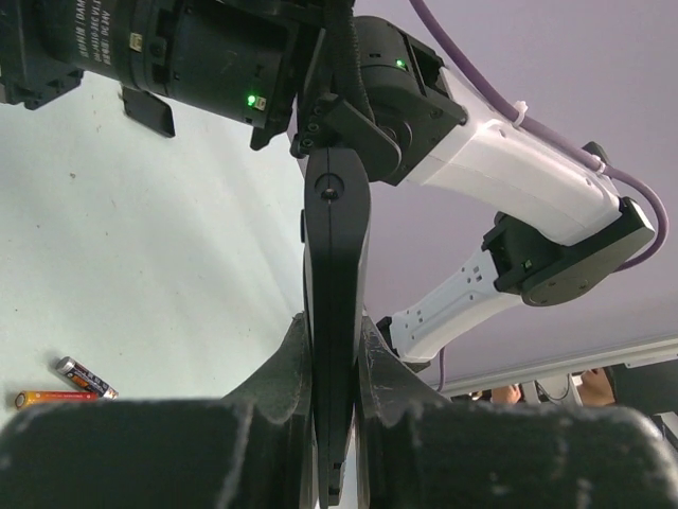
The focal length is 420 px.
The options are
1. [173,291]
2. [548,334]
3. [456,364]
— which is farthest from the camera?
[456,364]

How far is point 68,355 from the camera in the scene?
251 mm

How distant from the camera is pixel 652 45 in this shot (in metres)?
0.683

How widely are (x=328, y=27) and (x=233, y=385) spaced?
0.338m

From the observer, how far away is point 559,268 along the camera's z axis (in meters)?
0.343

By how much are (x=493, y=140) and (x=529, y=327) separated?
0.734 m

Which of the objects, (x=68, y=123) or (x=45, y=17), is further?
(x=68, y=123)

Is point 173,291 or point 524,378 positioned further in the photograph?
point 524,378

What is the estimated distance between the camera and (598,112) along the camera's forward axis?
727 mm

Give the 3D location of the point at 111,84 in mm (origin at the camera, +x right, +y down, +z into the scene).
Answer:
(-205, -154, 364)

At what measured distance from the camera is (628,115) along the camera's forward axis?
718 millimetres

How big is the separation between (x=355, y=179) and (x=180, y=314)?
31.9cm

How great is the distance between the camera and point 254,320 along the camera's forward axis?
0.483 m

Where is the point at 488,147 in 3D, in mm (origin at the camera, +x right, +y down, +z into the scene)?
(87, -66, 246)

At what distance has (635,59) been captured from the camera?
0.693 m

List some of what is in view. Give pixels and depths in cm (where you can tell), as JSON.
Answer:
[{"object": "red-orange battery", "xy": [48, 399]}, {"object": "remote control", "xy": [337, 244], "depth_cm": 8.0}]

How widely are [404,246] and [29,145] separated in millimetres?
695

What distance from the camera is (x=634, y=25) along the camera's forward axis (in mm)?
680
